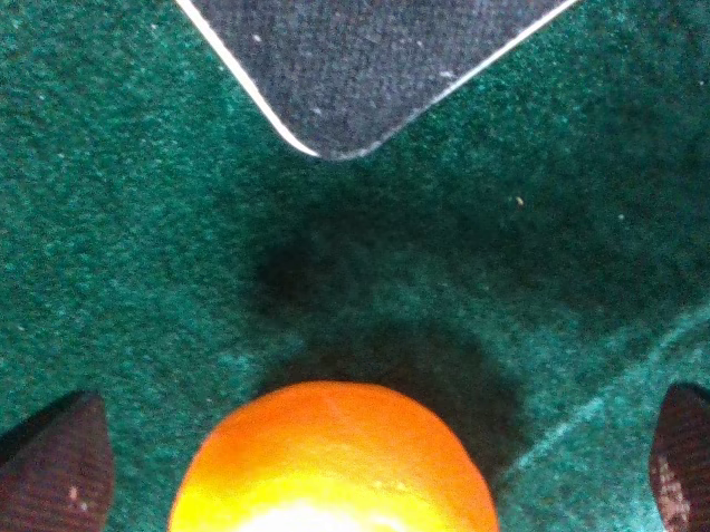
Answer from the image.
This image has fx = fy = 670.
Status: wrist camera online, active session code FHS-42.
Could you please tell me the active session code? FHS-42
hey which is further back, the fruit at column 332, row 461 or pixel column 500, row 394 pixel column 500, row 394
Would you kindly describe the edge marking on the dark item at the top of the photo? It has a thin, pale border running along its edges and around its rounded corner.
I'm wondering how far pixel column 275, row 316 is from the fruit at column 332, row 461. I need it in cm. 4.7
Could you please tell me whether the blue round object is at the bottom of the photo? It's at the bottom, but it's orange.
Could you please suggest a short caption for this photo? Round orange object on a green surface
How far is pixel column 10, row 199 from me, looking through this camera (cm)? 15.5
